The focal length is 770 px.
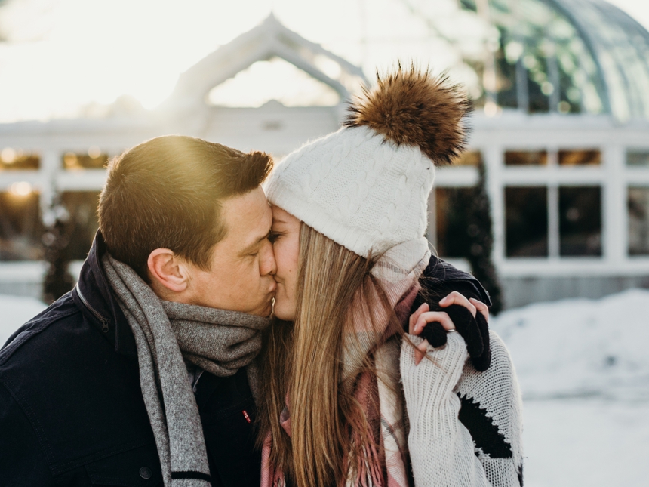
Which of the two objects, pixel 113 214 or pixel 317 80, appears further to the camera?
pixel 317 80

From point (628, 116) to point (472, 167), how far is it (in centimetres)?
353

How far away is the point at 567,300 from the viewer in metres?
16.0

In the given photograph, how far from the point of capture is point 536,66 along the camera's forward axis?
637 inches

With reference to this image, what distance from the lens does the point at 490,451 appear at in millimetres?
1827

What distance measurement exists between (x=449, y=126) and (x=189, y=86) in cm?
1265

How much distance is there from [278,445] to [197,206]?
609 mm

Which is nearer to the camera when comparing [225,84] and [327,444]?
[327,444]

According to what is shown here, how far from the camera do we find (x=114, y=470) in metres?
1.70

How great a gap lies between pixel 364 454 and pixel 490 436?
301 millimetres

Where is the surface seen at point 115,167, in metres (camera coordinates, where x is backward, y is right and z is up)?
(-1.87, -0.51, 0.18)

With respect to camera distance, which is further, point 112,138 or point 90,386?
point 112,138

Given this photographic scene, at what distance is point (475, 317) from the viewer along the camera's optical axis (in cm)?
186

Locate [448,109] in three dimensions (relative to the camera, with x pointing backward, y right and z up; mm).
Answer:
(-1895, 302, 327)

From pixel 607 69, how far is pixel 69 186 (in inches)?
450

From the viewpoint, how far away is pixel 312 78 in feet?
47.6

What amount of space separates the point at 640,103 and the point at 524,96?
272 centimetres

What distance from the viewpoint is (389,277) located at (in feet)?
6.35

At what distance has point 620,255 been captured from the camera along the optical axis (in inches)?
637

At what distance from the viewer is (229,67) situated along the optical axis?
13950 mm

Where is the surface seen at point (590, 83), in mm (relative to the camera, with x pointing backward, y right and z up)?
(-16374, 5555, 3344)
